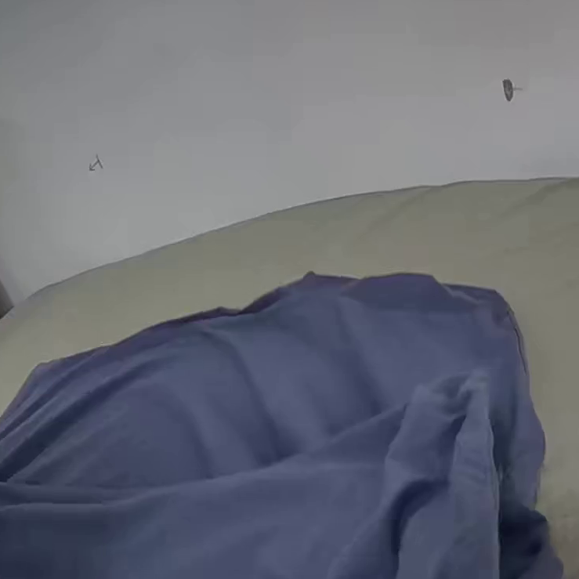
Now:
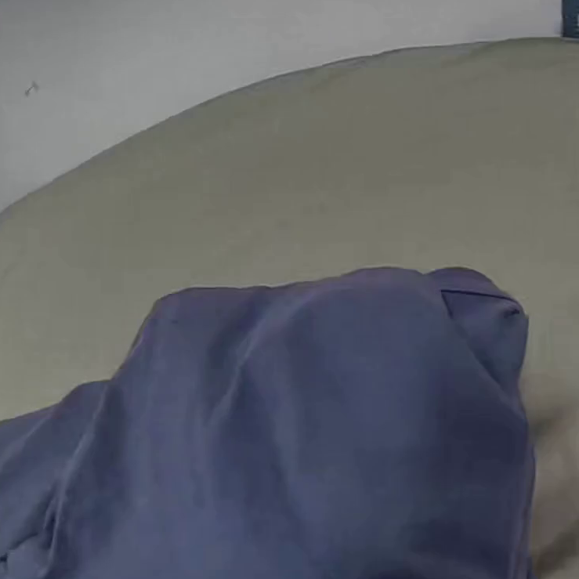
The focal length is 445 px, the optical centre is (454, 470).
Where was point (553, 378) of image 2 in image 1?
out of view
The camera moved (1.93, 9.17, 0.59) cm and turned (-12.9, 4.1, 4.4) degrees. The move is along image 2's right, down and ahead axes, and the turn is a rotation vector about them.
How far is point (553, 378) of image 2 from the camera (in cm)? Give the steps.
Same point in image 1: out of view, so can't triangulate
Estimated depth ≈ 17.8 cm
